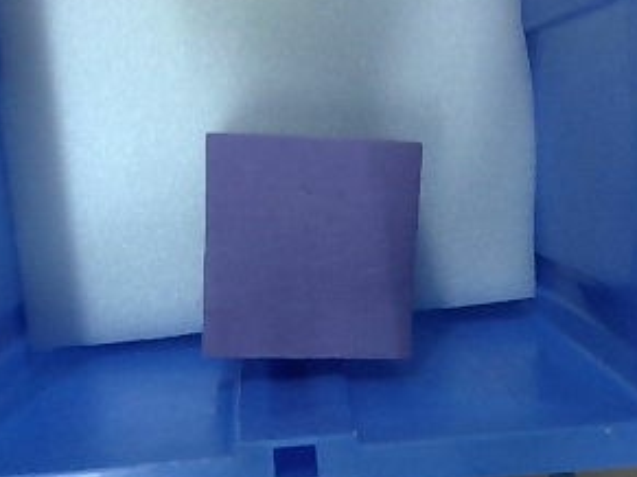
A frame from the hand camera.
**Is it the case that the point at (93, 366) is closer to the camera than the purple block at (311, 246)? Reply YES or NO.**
NO

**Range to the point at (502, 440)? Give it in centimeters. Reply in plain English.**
Along the camera's viewing axis, the point at (502, 440) is 24.0 cm out.

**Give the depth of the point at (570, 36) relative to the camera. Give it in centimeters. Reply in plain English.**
The point at (570, 36) sits 30.1 cm from the camera.

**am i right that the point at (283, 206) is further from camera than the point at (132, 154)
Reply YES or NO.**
NO

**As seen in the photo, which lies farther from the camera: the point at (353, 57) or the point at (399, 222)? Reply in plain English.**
As for the point at (353, 57) and the point at (399, 222), the farther away is the point at (353, 57).

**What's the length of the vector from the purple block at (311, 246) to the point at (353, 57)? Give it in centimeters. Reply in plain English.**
The direct distance between the purple block at (311, 246) and the point at (353, 57) works out to 8.3 cm.

